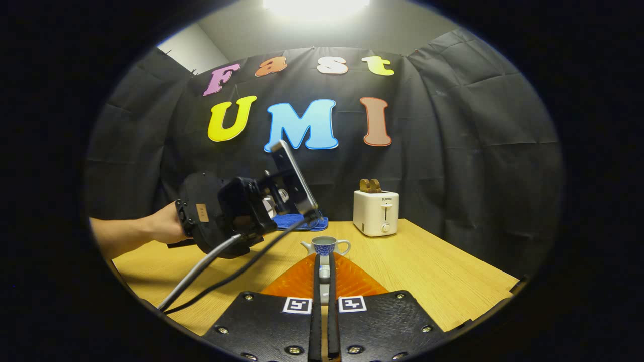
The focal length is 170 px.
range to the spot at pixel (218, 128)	70.4 cm
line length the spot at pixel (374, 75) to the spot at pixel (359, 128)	47.6 cm
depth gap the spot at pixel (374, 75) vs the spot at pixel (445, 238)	19.3 cm
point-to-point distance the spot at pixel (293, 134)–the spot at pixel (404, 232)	67.8 cm
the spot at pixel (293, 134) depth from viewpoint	72.7 cm
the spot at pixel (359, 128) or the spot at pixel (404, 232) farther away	The spot at pixel (359, 128)
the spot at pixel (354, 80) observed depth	73.1 cm
